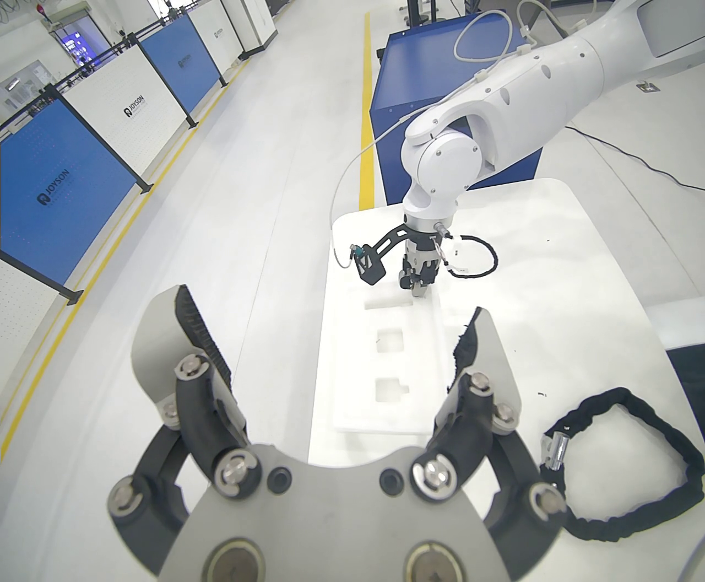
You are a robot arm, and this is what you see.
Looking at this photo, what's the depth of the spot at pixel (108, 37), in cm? 299 centimeters
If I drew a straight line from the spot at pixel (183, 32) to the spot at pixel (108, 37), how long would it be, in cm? 103 centimeters
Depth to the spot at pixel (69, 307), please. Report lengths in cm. 221 centimeters
